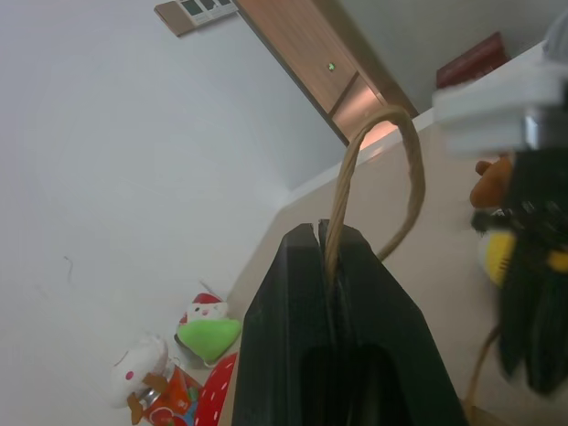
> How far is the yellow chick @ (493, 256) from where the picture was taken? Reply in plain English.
27 centimetres, roughly.
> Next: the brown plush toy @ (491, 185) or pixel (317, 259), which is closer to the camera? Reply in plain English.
It's pixel (317, 259).
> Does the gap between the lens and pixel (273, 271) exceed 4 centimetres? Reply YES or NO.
YES
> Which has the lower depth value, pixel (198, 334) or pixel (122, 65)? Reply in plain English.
Pixel (198, 334) is closer.
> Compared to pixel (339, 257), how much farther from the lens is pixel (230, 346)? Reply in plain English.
Roughly 50 centimetres farther from the camera.
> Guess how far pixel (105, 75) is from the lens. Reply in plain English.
It's about 81 centimetres away.
